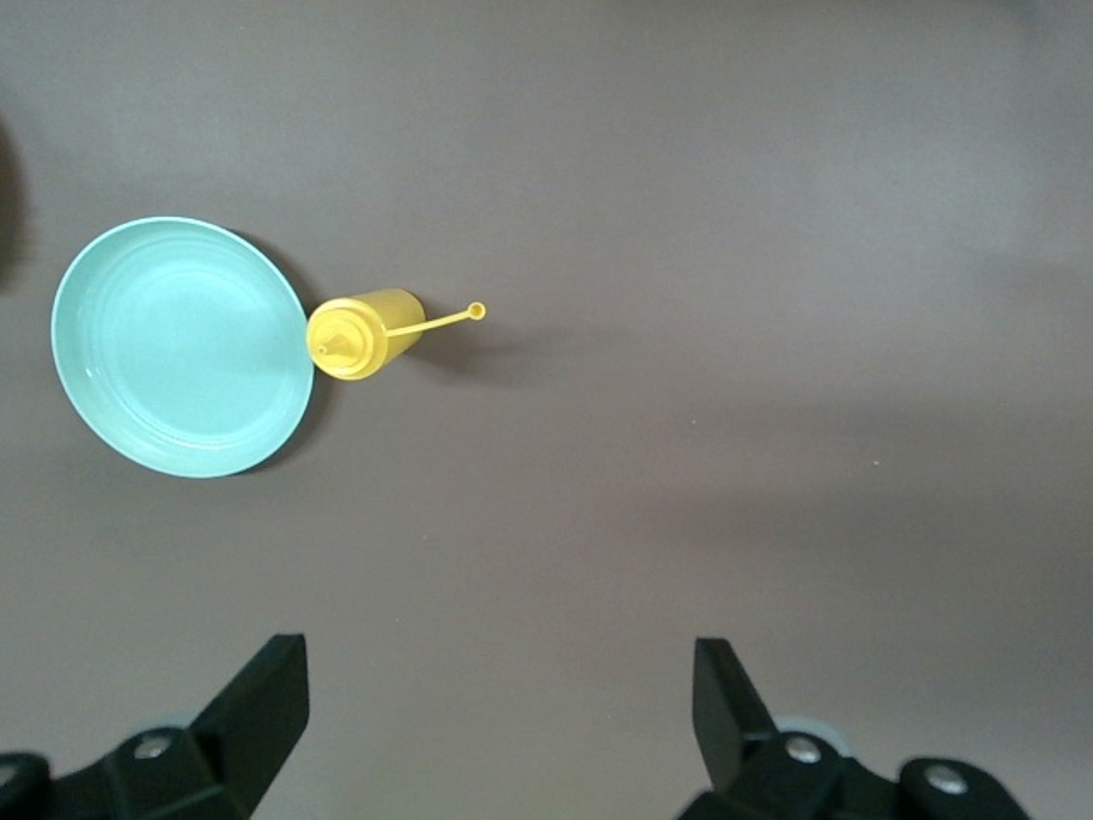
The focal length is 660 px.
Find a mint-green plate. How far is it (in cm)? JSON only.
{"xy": [180, 328], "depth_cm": 51.5}
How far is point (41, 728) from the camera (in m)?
0.606
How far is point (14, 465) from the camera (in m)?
0.548
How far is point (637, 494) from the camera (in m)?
0.547
